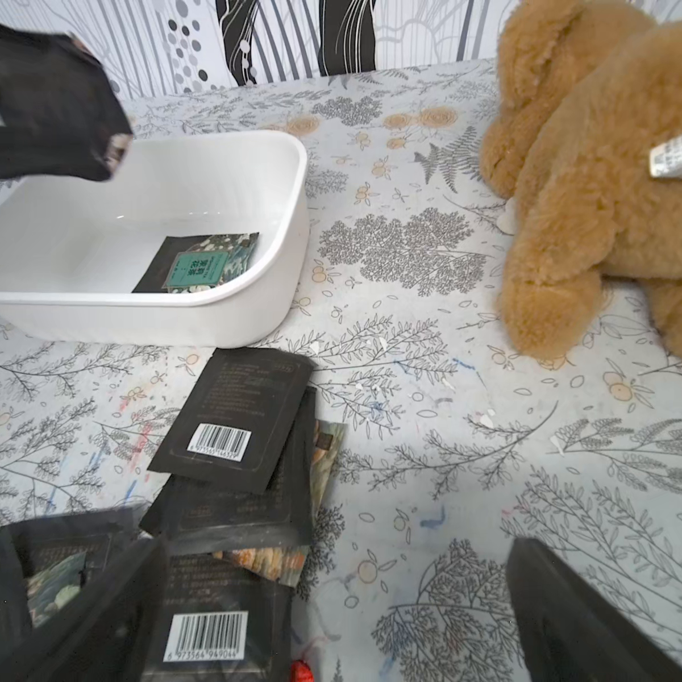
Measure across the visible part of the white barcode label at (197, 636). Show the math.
Physical size ~ 3.6 cm
Opposite edges: (167, 637), (245, 635)
Size in the image = sqrt((245 - 167)**2 + (637 - 635)**2) = 78 px
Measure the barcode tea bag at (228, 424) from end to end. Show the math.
Physical size ~ 8.3 cm
Opposite edges: (206, 481), (259, 348)
Size in the image = sqrt((259 - 206)**2 + (481 - 348)**2) = 143 px
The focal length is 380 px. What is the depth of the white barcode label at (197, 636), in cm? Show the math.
Depth = focal length * physical size / size in the image = 380 * 3.6 / 78 = 17.5 cm
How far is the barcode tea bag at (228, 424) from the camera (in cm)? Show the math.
Depth = focal length * physical size / size in the image = 380 * 8.3 / 143 = 22.1 cm
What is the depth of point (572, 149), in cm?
17.5
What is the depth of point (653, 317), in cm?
22.5
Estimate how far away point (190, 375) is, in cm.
26.2
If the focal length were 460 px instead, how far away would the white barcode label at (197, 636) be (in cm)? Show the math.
Depth = focal length * physical size / size in the image = 460 * 3.6 / 78 = 21.2 cm
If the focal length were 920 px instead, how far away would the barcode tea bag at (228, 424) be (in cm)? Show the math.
Depth = focal length * physical size / size in the image = 920 * 8.3 / 143 = 53.4 cm
